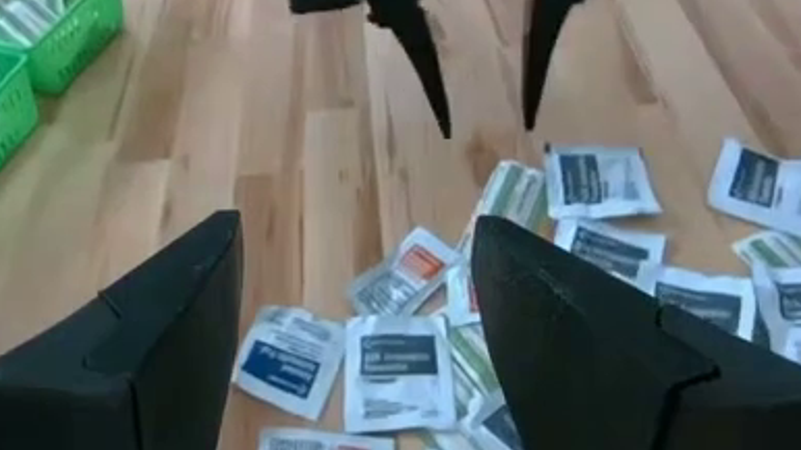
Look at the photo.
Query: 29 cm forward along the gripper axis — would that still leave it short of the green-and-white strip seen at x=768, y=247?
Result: no
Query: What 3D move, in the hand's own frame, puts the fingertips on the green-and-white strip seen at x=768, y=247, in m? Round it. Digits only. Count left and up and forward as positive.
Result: -0.22, -0.11, 0.20
